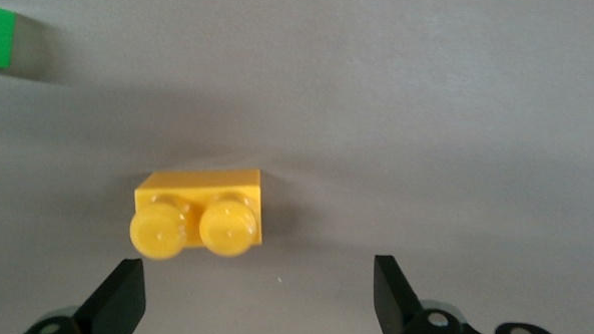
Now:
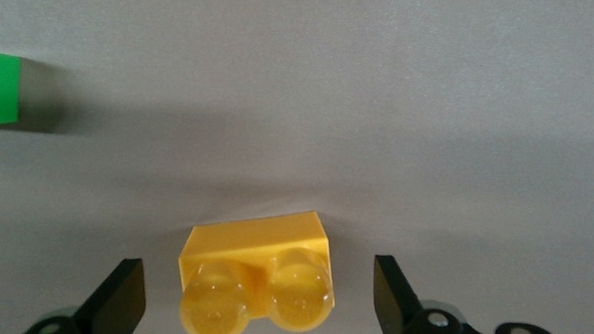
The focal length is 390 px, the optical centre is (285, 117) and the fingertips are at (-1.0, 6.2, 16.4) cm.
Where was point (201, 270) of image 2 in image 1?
[153, 201]
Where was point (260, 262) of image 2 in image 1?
[202, 199]
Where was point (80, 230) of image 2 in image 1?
[57, 164]
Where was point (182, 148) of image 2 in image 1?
[149, 104]
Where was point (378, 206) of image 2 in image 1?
[313, 169]
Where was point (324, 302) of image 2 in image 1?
[248, 234]
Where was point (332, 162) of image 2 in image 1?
[276, 129]
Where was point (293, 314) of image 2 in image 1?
[221, 240]
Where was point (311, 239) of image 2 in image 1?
[247, 186]
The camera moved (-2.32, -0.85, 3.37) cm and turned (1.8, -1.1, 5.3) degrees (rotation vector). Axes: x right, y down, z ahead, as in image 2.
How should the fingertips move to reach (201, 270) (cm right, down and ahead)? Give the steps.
Match in image 1: (153, 201)
Lens distortion: small
With the camera's turn undone = (153, 201) rotated by (-1.8, 1.1, -5.3) degrees = (169, 225)
Disparity in y = 225 - 270 = -45 px
Pixels from centre = 225 - 117 = 108 px
Depth = (focal length · move down - pixels from centre · move ahead) / disparity = (390 · (-0.85) - 108 · 3.37) / (-45) = (-331.5 - 363.96) / (-45) = -695.46 / (-45) = 15.5 cm
Right of the camera = (x - centre x) · depth / focal length = (201 - 285) · 15.5 / 390 = -3.3 cm
Down from the camera = (y - centre y) · depth / focal length = (270 - 117) · 15.5 / 390 = 6.1 cm
From the fingertips = (right, down, depth) - fingertips = (-3.3, 6.1, 15.5) - (-1.0, 6.2, 16.4) = (-2.3, -0.1, -0.9) cm
Between the fingers? maybe
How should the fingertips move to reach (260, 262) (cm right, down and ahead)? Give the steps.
Match in image 1: (202, 199)
Lens distortion: small
With the camera's turn undone = (202, 199) rotated by (-1.8, 1.1, -5.3) degrees = (218, 219)
Disparity in y = 219 - 262 = -43 px
Pixels from centre = 219 - 117 = 102 px
Depth = (focal length · move down - pixels from centre · move ahead) / disparity = (390 · (-0.85) - 102 · 3.37) / (-43) = (-331.5 - 343.74) / (-43) = -675.24 / (-43) = 15.7 cm
Right of the camera = (x - centre x) · depth / focal length = (260 - 285) · 15.7 / 390 = -1.0 cm
Down from the camera = (y - centre y) · depth / focal length = (262 - 117) · 15.7 / 390 = 5.8 cm
From the fingertips = (right, down, depth) - fingertips = (-1.0, 5.8, 15.7) - (-1.0, 6.2, 16.4) = (0.0, -0.4, -0.7) cm
Between the fingers? yes
